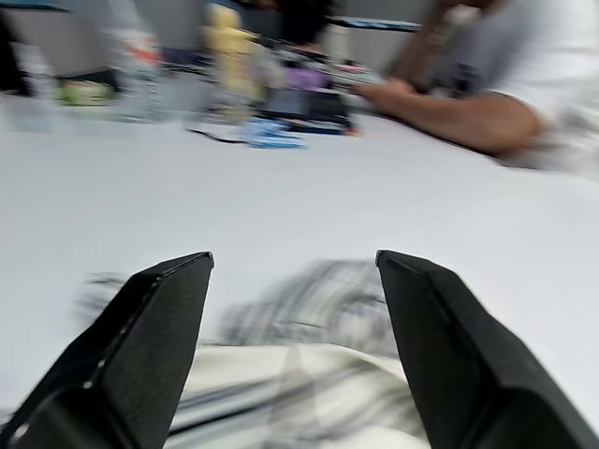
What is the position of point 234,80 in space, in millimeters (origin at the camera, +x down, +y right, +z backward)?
(-337, -136, -603)

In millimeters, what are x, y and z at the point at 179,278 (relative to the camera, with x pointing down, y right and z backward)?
(11, -33, -79)

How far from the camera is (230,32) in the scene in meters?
0.56

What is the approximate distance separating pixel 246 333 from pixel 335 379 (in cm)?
6.8

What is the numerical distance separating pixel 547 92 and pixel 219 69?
2.083ft

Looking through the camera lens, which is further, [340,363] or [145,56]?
[145,56]

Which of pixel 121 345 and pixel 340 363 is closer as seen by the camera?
pixel 121 345

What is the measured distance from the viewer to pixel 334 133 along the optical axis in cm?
61.5

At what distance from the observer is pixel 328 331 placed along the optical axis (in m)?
0.21

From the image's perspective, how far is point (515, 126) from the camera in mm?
529

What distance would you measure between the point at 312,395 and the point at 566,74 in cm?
71.2

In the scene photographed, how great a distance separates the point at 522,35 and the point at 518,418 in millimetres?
814

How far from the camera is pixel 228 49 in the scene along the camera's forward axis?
570 millimetres

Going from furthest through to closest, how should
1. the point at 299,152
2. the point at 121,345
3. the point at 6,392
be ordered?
the point at 299,152
the point at 6,392
the point at 121,345

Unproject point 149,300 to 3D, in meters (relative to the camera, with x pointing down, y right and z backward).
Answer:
(0.014, -0.034, -0.064)

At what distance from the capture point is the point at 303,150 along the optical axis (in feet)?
1.69

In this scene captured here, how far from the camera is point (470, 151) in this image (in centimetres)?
59.4

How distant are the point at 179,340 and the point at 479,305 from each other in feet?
0.25

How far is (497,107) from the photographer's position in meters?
0.55

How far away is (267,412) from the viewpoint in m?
0.16

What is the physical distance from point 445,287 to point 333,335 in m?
0.15

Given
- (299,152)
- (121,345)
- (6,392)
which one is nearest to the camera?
(121,345)

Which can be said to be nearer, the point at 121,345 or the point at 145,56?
the point at 121,345
